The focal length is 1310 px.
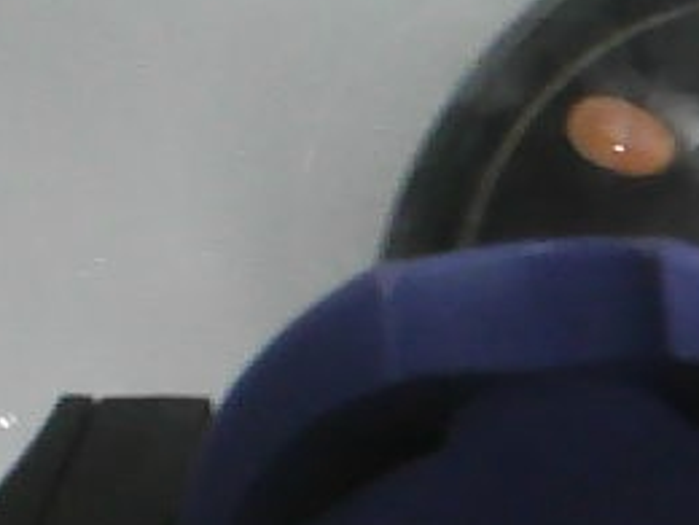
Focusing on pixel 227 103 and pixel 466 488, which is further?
pixel 227 103

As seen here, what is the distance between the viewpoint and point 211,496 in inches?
3.70

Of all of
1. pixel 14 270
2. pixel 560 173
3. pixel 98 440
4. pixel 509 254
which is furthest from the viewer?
pixel 14 270

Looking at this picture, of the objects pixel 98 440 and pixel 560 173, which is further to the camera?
pixel 560 173

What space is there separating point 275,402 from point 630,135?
0.226 metres

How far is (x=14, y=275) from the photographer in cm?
33.1

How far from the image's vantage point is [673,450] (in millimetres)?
92

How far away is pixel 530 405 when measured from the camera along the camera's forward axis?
0.300ft

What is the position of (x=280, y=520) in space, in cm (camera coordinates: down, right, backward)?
(1.8, -0.5, -9.5)

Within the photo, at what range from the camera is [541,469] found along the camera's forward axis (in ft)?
0.306

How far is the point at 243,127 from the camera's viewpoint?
32.1 cm

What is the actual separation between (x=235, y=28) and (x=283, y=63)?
1.4 centimetres

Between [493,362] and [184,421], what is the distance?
3.2 centimetres

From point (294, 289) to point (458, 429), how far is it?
231 mm

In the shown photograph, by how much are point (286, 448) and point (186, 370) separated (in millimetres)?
241

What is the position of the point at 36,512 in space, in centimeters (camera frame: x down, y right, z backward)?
(1.7, -2.1, -9.7)

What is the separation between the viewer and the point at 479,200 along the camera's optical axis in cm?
29.3

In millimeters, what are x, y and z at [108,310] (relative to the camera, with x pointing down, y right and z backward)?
(11, -56, -329)

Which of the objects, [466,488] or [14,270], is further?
[14,270]

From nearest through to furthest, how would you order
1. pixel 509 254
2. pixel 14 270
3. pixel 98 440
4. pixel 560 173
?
pixel 509 254, pixel 98 440, pixel 560 173, pixel 14 270

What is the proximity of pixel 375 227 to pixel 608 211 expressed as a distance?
56mm

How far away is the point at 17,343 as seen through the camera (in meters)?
0.332

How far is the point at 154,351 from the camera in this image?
12.92 inches
